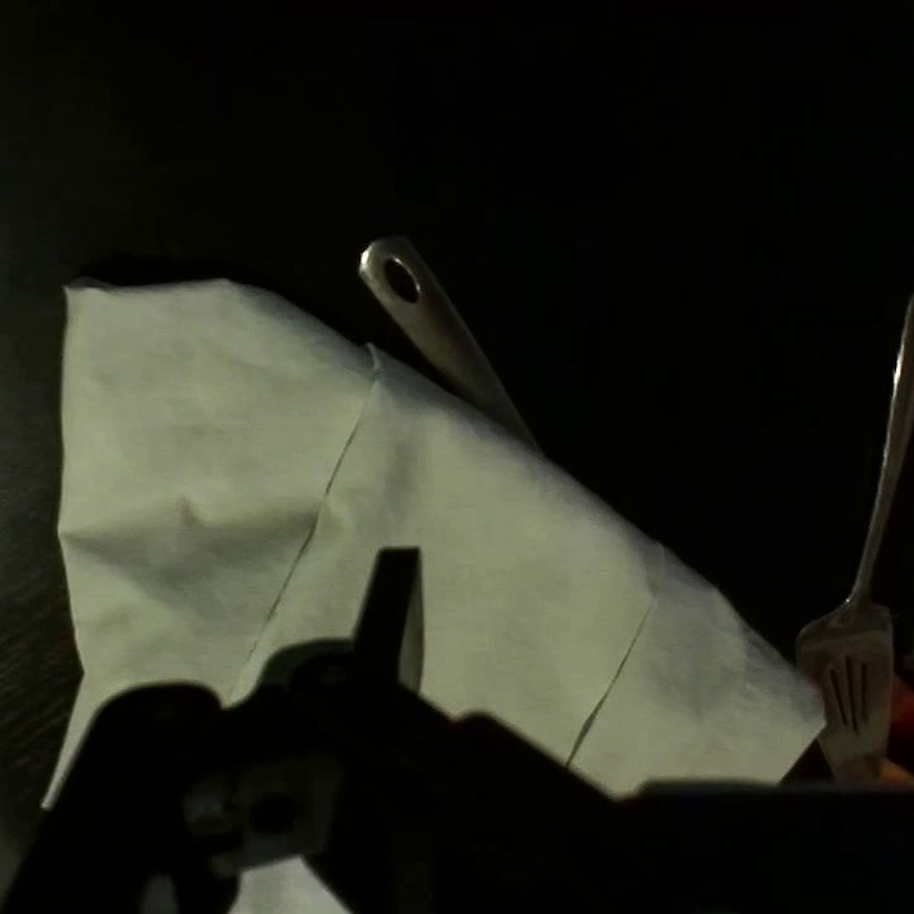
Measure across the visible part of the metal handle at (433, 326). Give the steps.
Actual size ≈ 8.5 cm
Opposite edges: (372, 241), (506, 429)
Size in pixels = √((506 − 372)² + (429 − 241)²) = 231 px
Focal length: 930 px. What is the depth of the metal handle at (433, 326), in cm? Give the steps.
Depth = focal length × actual size ÷ size in pixels = 930 × 8.5 ÷ 231 = 34.2 cm
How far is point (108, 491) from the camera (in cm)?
29.8
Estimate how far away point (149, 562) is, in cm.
31.2
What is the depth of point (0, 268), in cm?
26.7
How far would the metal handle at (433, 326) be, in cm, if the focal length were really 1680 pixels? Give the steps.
Depth = focal length × actual size ÷ size in pixels = 1680 × 8.5 ÷ 231 = 61.8 cm
